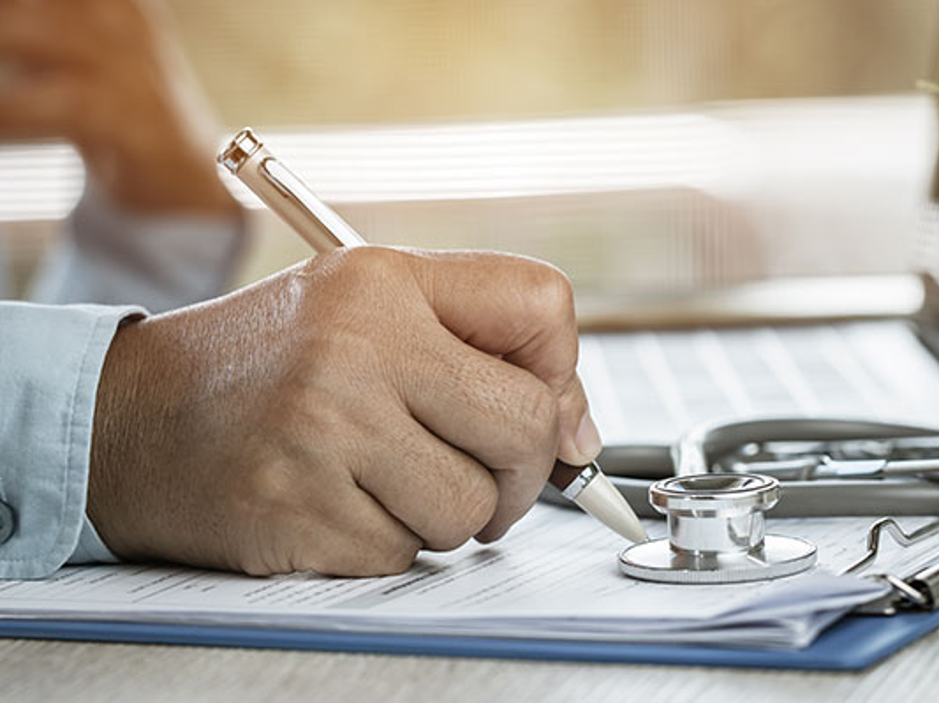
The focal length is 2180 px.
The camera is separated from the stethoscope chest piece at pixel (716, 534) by 52 cm.
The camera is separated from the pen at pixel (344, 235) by 57 cm.
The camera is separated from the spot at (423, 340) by 53 cm.
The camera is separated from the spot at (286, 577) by 53 cm.
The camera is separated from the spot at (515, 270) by 54 cm.
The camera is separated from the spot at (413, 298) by 53 cm.
